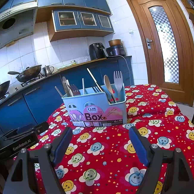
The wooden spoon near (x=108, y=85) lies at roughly 10 in from the camera.
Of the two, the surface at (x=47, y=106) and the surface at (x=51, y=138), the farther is the surface at (x=47, y=106).
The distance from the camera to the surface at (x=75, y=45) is 51 in.
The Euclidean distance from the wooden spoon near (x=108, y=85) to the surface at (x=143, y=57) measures 55 in.
